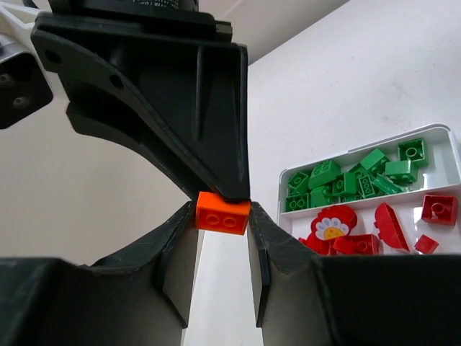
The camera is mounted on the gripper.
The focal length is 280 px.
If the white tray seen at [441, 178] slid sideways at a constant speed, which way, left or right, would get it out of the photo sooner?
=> Right.
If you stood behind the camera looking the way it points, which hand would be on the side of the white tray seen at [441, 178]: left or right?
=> Right.
